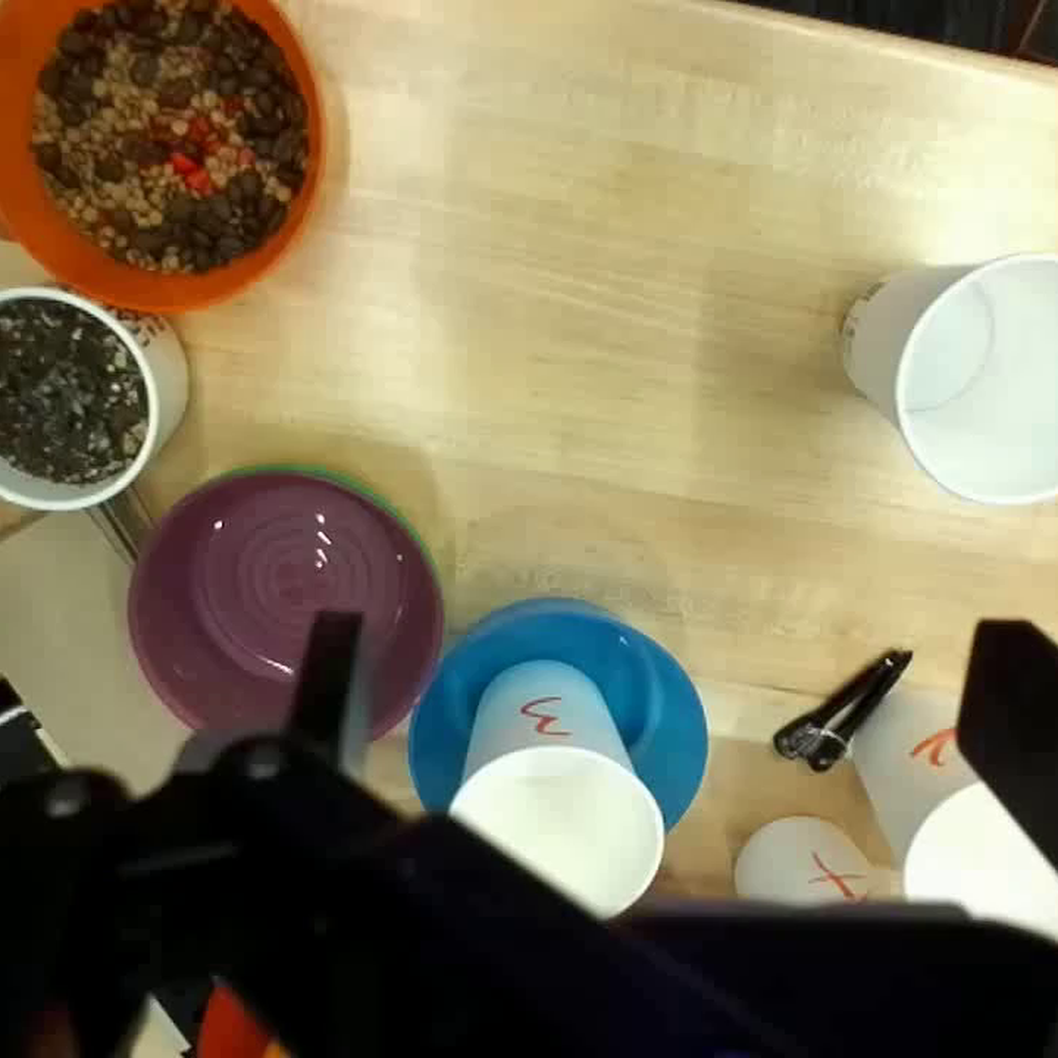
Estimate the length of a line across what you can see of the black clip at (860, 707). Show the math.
Actual size ~ 6.1 cm
Endpoints: (789, 761), (900, 678)
Size in pixels = sqrt((900 - 789)**2 + (761 - 678)**2) = 139 px
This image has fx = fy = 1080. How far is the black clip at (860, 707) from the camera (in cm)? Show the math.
Depth = focal length * actual size / size in pixels = 1080 * 6.1 / 139 = 47.4 cm
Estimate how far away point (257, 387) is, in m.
0.435
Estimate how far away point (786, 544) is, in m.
0.460
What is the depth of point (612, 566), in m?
0.462
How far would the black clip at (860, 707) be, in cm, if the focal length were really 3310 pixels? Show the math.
Depth = focal length * actual size / size in pixels = 3310 * 6.1 / 139 = 145.3 cm
